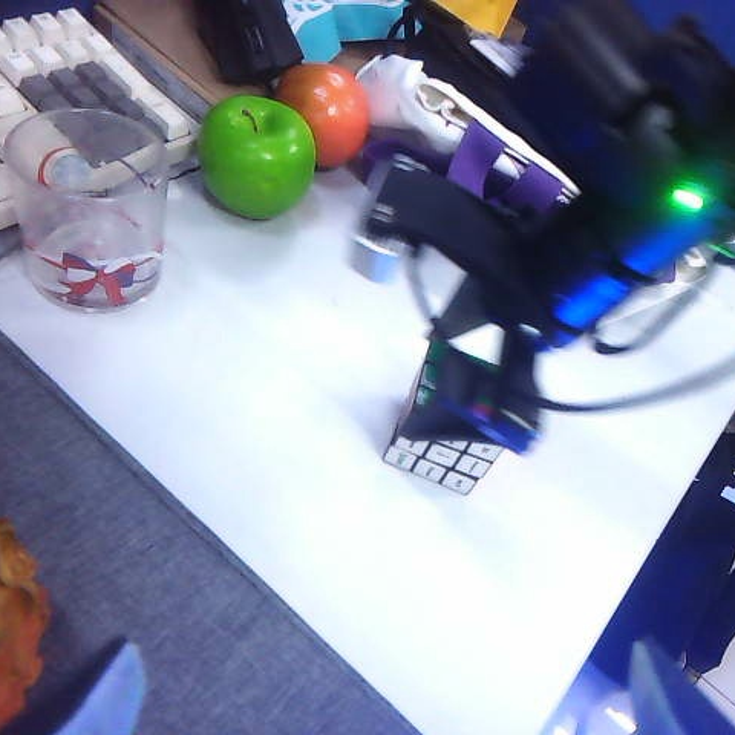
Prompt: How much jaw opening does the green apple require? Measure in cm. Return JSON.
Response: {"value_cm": 7.6}

